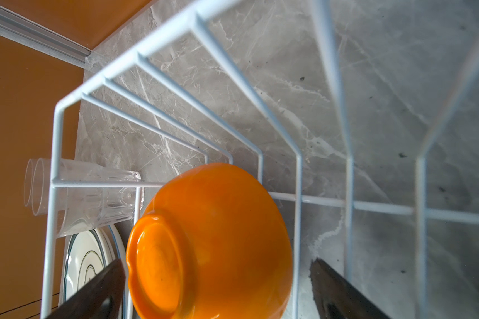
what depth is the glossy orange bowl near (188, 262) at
0.08m
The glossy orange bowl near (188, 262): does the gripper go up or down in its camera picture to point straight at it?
up
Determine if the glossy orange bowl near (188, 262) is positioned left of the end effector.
yes
